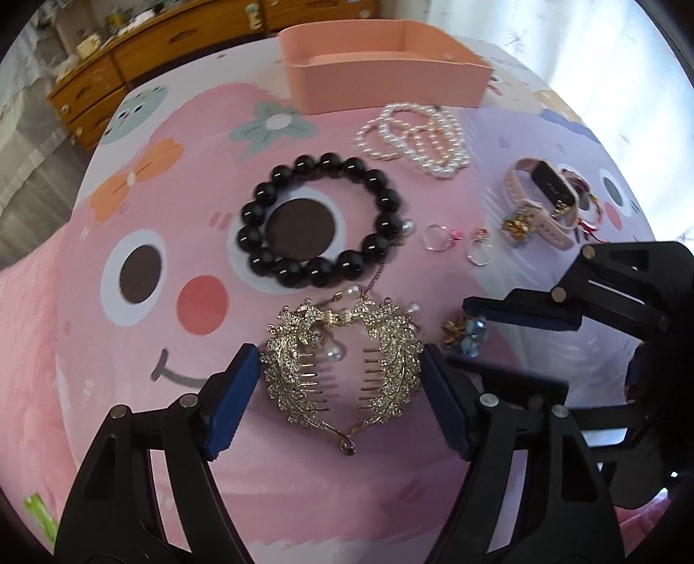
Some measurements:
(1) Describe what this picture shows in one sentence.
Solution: Black gripper jaws are around a sparkly gold hair accessory on a table with a pink cartoon-face cover, with beaded jewellery, a watch and a pink tray nearby.
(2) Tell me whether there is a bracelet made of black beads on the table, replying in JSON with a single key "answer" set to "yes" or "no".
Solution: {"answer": "yes"}
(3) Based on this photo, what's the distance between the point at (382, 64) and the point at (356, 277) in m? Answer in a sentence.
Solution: The point at (356, 277) lies at a distance from the point at (382, 64) of about 0.160 meters.
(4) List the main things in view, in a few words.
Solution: Hair accessory, black bead bracelet, pearl strands, watch, rings, pink tray, gripper
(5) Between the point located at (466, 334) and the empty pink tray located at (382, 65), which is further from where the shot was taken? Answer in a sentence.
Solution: Of the empty pink tray located at (382, 65) and the point located at (466, 334), the more remote from the camera is the empty pink tray.
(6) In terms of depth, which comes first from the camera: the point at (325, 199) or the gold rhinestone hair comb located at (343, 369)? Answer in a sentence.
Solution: Of the point at (325, 199) and the gold rhinestone hair comb located at (343, 369), the shallower in depth is the gold rhinestone hair comb located at (343, 369).
